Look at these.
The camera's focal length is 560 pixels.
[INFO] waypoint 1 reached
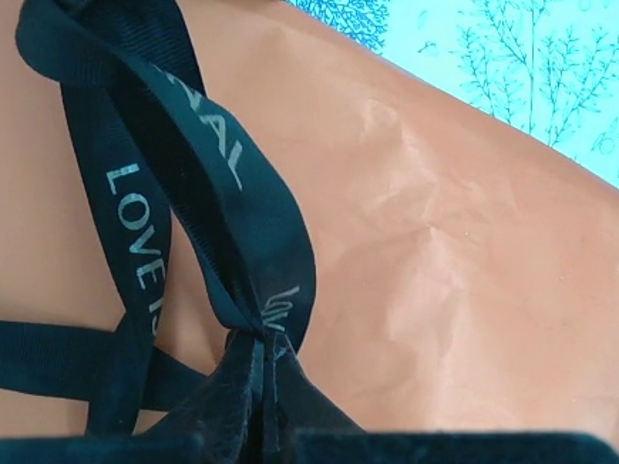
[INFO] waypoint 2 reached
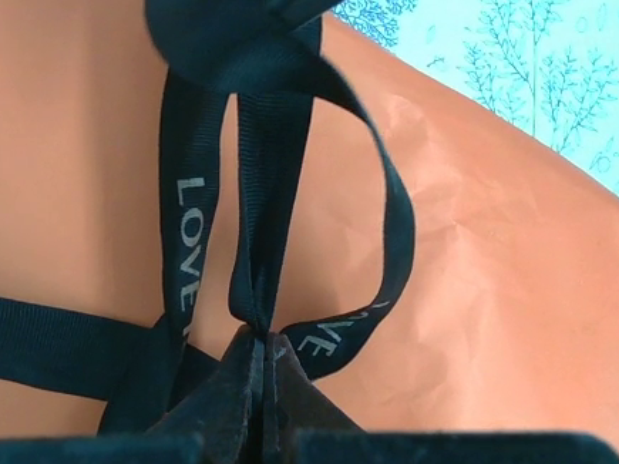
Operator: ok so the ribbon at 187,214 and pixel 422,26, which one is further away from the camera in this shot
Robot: pixel 422,26
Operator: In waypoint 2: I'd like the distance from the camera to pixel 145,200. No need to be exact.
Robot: approx. 167 millimetres
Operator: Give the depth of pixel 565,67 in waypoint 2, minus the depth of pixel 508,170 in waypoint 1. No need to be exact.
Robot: 36 millimetres
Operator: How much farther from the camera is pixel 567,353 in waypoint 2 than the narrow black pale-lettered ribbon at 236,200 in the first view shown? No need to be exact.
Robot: 96 millimetres
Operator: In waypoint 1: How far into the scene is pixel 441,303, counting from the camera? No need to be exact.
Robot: approx. 220 millimetres
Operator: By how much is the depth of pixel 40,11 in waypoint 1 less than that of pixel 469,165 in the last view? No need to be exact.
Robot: 103 millimetres
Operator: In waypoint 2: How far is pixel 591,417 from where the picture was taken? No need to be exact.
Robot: approx. 225 millimetres
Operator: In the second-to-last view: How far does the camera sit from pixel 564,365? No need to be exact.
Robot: approx. 231 millimetres
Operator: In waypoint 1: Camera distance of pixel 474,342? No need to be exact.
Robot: approx. 223 millimetres
